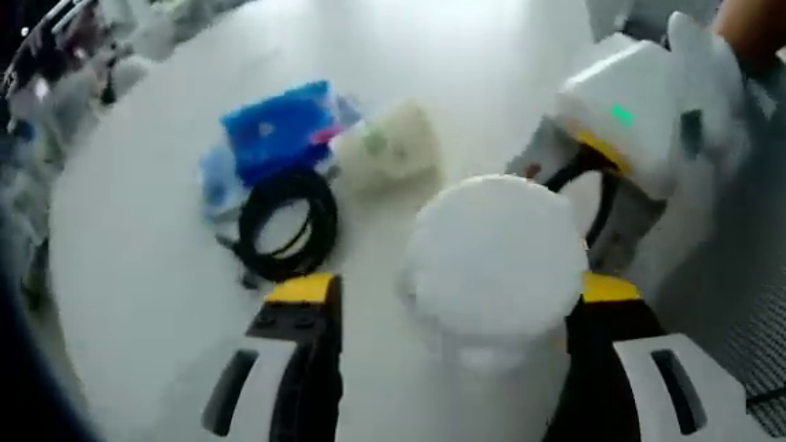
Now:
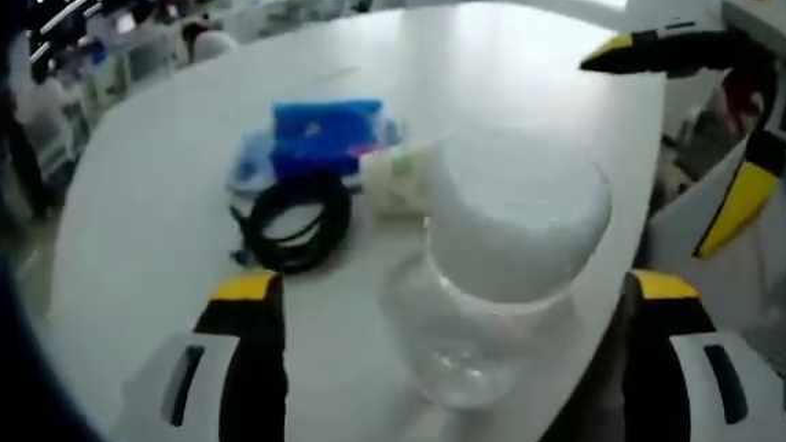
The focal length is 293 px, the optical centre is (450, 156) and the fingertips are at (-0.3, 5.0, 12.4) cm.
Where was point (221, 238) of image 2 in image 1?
[217, 268]
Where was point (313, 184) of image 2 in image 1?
[288, 183]
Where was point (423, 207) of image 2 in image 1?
[407, 174]
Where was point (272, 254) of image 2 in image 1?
[278, 267]
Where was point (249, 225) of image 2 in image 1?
[242, 248]
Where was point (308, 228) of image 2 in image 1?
[302, 230]
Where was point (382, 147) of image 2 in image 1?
[345, 127]
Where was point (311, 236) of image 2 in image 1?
[307, 237]
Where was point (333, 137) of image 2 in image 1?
[290, 131]
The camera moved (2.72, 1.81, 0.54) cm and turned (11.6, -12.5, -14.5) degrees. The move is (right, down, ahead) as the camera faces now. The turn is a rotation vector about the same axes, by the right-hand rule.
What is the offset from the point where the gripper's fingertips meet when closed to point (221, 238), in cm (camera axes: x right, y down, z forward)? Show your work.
In image 1: (217, 268)
Lens distortion: too large to triangulate
Depth ≈ 21.1 cm
Right of the camera ≈ -22.1 cm
Down from the camera ≈ 7.9 cm
From the fingertips = (right, down, depth) - fingertips = (-22.1, 7.9, 21.1) - (-0.3, 5.0, 12.4) = (-21.8, 2.9, 8.7) cm
Between the fingers? no
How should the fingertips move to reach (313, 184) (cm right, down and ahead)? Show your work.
In image 1: (288, 183)
Lens distortion: too large to triangulate
Depth ≈ 26.0 cm
Right of the camera ≈ -13.1 cm
Down from the camera ≈ 2.7 cm
From the fingertips = (right, down, depth) - fingertips = (-13.1, 2.7, 26.0) - (-0.3, 5.0, 12.4) = (-12.8, -2.3, 13.6) cm
Between the fingers? no
